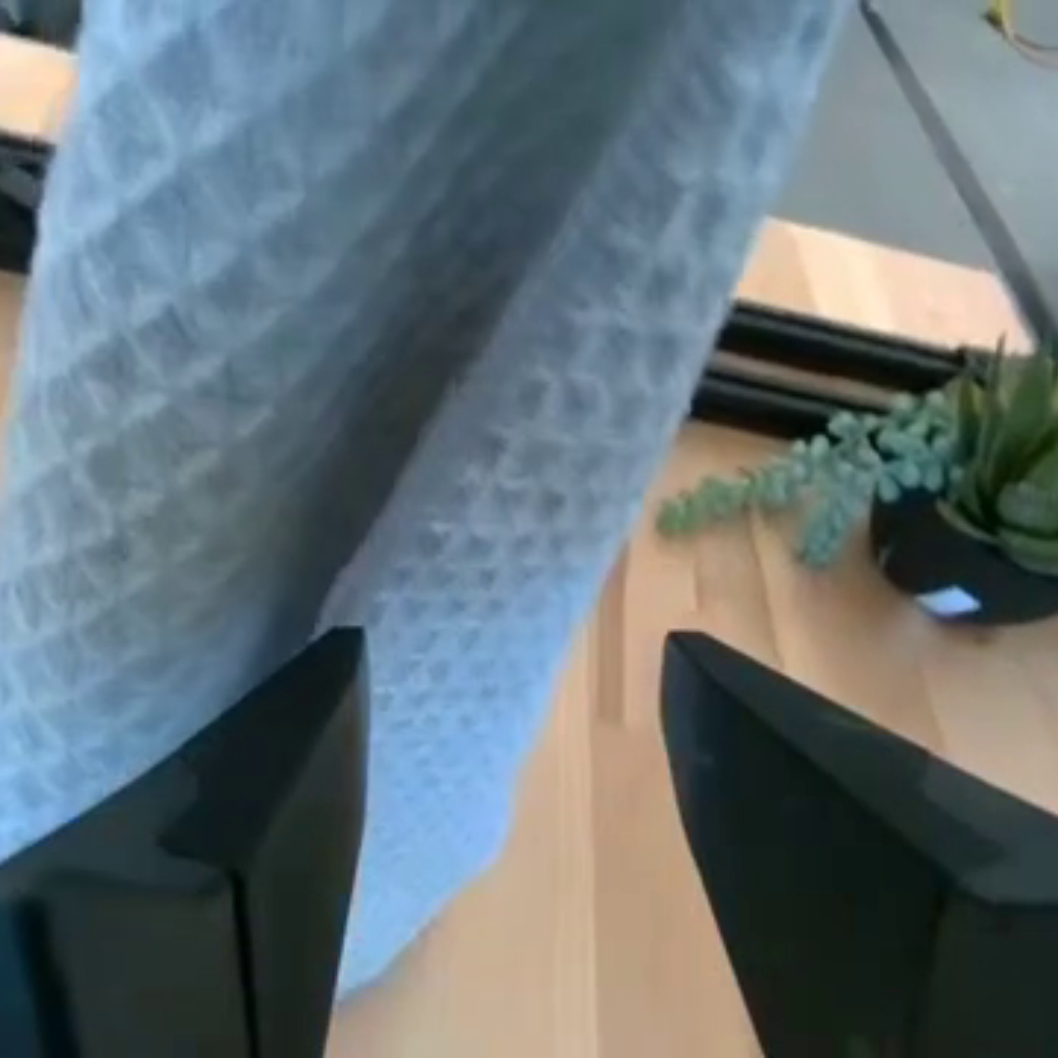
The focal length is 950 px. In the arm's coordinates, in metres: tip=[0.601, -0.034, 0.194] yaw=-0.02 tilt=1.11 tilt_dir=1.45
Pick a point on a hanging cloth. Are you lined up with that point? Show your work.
Hanging cloth: pixel (348, 351)
Spot straight below the gripper: below the image
Error right in the image ≈ -0.024 m
Error up in the image ≈ 0.018 m
Image right, in the arm's axes = (cos(yaw), sin(yaw)) = (cos(-0.02), sin(-0.02)) = (1.000, -0.020)
Image up, in the arm's axes = (-sin(yaw), cos(yaw)) = (0.020, 1.000)
Move = error right × image right + error up × image up = -0.024 × (1.000, -0.020) + 0.018 × (0.020, 1.000) = (-0.024, 0.018) m
New position = tip + move = (0.601, -0.034) + (-0.024, 0.018) = (0.577, -0.016) m
Length of the move = √((-0.024)² + 0.018²) = 0.030 m
Lined up (within 0.02 m)? 0.030 ≥ 0.02, so no
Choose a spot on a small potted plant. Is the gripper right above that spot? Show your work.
Small potted plant: pixel (997, 483)
Spot straight below the gripper: below the image
Error right in the image ≈ 0.229 m
Error up in the image ≈ 0.186 m
Image right, in the arm's axes = (cos(yaw), sin(yaw)) = (cos(-0.02), sin(-0.02)) = (1.000, -0.020)
Image up, in the arm's axes = (-sin(yaw), cos(yaw)) = (0.020, 1.000)
Move = error right × image right + error up × image up = 0.229 × (1.000, -0.020) + 0.186 × (0.020, 1.000) = (0.233, 0.181) m
New position = tip + move = (0.601, -0.034) + (0.233, 0.181) = (0.834, 0.147) m
Length of the move = √(0.233² + 0.181²) = 0.295 m
Lined up (within 0.02 m)? 0.295 ≥ 0.02, so no
